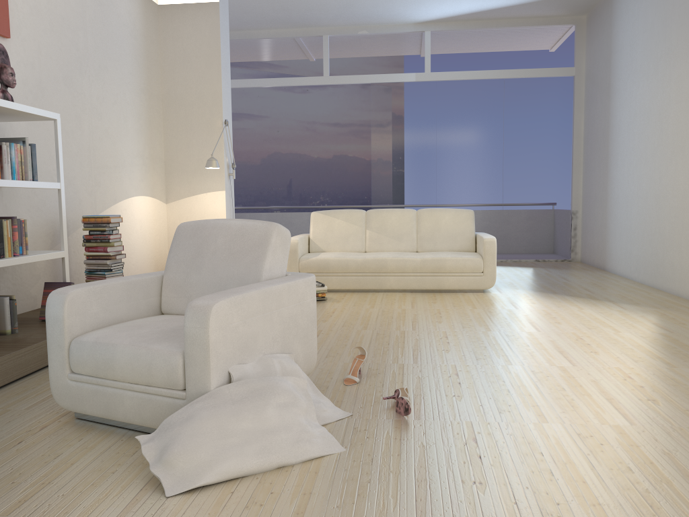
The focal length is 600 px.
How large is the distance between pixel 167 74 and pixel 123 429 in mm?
5233

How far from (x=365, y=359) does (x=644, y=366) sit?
1.57m

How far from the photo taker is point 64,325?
258 cm

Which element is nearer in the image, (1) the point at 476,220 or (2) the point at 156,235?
(2) the point at 156,235

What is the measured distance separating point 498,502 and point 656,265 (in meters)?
5.20

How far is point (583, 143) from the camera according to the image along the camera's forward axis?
881 cm

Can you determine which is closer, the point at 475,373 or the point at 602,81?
the point at 475,373

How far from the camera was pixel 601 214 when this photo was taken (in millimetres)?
7991

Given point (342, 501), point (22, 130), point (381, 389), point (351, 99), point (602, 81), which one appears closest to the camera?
point (342, 501)

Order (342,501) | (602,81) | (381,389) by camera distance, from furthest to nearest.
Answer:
(602,81)
(381,389)
(342,501)

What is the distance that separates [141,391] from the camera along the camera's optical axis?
241 cm

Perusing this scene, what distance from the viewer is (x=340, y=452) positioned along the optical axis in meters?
2.24

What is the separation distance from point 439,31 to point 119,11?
4.98 meters

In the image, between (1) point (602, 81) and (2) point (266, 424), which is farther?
(1) point (602, 81)

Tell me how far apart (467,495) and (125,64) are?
5.49m

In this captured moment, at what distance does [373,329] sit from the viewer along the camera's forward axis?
4398 millimetres

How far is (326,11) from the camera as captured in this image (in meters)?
8.31

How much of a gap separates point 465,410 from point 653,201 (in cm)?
469

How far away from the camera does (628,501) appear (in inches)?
72.9

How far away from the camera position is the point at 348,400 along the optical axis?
283 centimetres

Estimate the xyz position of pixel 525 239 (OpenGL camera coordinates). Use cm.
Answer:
(275, 29, -907)

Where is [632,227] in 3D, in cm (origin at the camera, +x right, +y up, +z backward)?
(332, 35, -688)

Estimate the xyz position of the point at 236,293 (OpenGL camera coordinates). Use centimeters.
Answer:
(-43, -14, -240)
